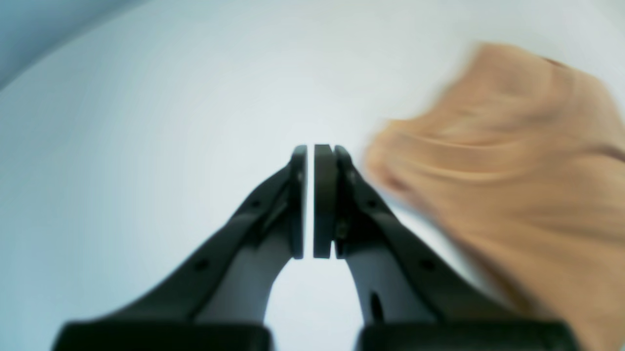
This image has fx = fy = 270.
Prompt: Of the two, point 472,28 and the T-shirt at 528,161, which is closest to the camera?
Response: the T-shirt at 528,161

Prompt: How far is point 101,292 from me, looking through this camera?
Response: 25.6 cm

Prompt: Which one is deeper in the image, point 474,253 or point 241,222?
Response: point 474,253

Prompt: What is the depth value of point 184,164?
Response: 29.1 cm

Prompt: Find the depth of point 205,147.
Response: 29.3 cm

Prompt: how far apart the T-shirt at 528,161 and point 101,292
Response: 41.8 cm

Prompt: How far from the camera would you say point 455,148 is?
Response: 24.9 cm

